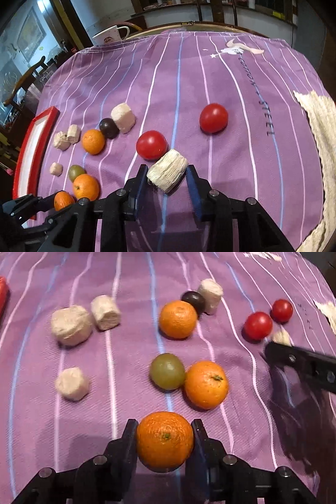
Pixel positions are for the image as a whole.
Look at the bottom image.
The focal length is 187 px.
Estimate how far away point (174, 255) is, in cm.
23.0
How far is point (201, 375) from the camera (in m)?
0.126
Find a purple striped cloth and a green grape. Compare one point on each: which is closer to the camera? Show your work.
Purple striped cloth: pixel (135, 263), depth ≈ 21.0 cm
Green grape: pixel (167, 371), depth ≈ 13.2 cm
Compare the depths: 13.2 < 21.0
Answer: green grape
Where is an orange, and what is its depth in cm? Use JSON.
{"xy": [165, 441], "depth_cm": 9.7}
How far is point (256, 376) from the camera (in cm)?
16.1
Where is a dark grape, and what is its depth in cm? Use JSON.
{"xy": [193, 301], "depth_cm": 16.8}
